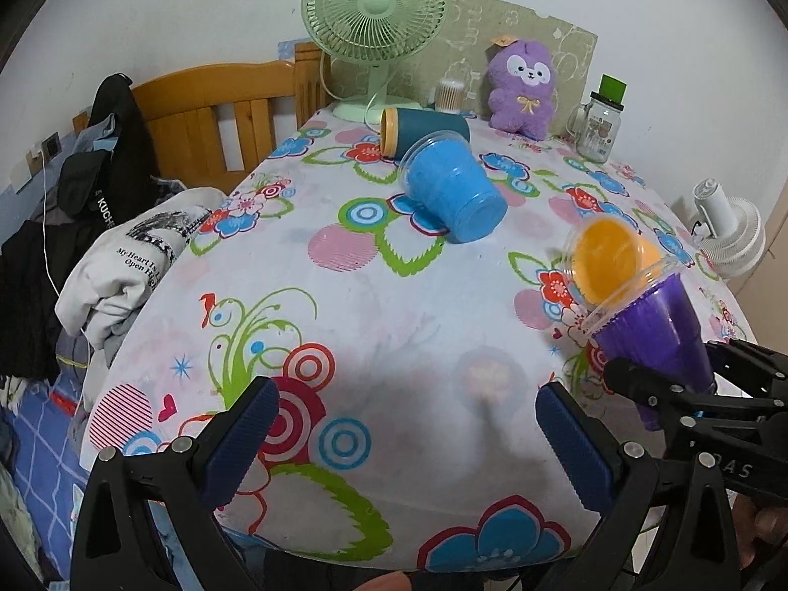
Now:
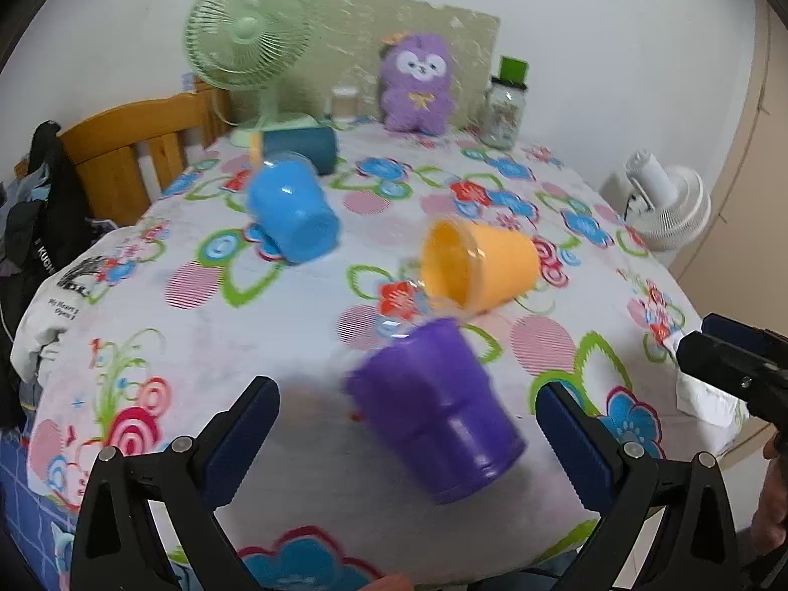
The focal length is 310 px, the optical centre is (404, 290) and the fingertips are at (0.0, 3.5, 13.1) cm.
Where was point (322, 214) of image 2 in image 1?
[497, 197]
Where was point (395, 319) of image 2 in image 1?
[559, 305]
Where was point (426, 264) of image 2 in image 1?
[577, 259]
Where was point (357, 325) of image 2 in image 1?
[528, 307]
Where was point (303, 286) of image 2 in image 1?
[471, 264]
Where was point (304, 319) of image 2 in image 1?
[480, 296]
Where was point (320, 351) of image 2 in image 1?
[502, 328]
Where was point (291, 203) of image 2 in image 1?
[463, 180]
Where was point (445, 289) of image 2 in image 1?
[589, 283]
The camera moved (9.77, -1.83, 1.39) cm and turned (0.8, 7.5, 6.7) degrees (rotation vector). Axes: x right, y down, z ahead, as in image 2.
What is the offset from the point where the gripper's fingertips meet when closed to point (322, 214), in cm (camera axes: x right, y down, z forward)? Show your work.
Same point in image 1: (497, 197)
Lens distortion: too large to triangulate
Depth by eye ≈ 22.7 cm
Right of the camera ≈ -6.3 cm
Down from the camera ≈ -5.8 cm
From the fingertips = (right, down, depth) − fingertips = (-6.3, -5.8, 22.7) − (0.0, 3.5, 13.1) = (-6.3, -9.3, 9.6) cm
If I closed now, would that point be between the fingertips? no
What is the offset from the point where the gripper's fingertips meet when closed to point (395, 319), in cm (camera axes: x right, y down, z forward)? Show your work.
Same point in image 1: (559, 305)
Lens distortion: too large to triangulate
Depth by eye ≈ 22.1 cm
Right of the camera = (x − centre x) × depth / focal length = (395 − 404) × 22.1 / 310 = -0.6 cm
Down from the camera = (y − centre y) × depth / focal length = (319 − 290) × 22.1 / 310 = 2.1 cm
From the fingertips = (right, down, depth) − fingertips = (-0.6, 2.1, 22.1) − (0.0, 3.5, 13.1) = (-0.6, -1.4, 9.0) cm
If I closed now, would that point be between the fingertips? no
